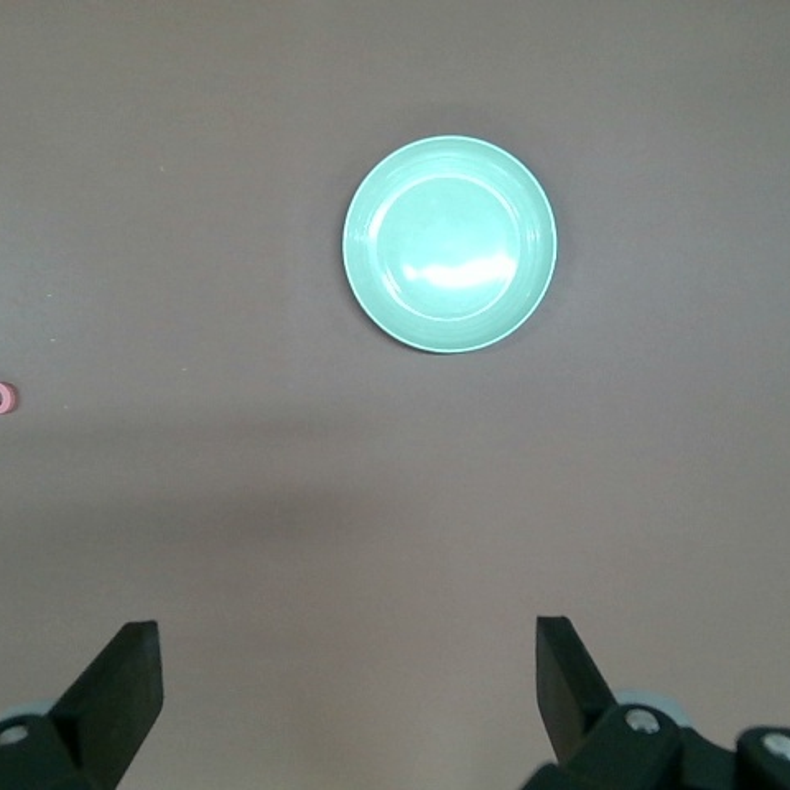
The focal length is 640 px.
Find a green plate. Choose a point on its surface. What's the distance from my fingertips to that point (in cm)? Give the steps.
Where the fingertips would meet: pixel (348, 629), depth ≈ 16.4 cm
Green plate: pixel (448, 246), depth ≈ 60.4 cm
Forward = object depth - fingertip depth = 60.4 - 16.4 = 44.0 cm
Right of the fingertips ≈ 6.5 cm
Down from the fingertips ≈ -20.3 cm
Total distance = √(forward² + right² + down²) = √(44.0² + 6.5² + (-20.3)²) = 48.9 cm
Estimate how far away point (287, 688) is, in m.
0.65
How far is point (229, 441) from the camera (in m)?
0.62
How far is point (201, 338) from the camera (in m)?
0.61
